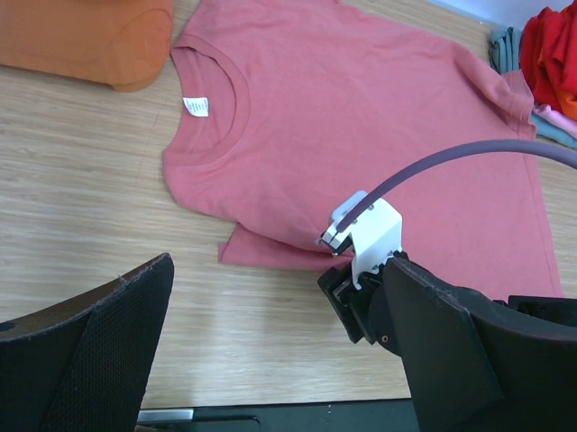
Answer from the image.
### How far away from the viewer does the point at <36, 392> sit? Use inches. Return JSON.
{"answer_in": 2.6}

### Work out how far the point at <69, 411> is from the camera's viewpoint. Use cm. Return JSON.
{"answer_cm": 7.6}

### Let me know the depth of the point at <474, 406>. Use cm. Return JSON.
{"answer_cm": 8.1}

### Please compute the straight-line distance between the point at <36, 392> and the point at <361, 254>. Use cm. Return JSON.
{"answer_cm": 24.2}

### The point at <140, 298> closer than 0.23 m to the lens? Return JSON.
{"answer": true}

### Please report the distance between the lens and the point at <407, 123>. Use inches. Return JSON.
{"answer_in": 22.5}

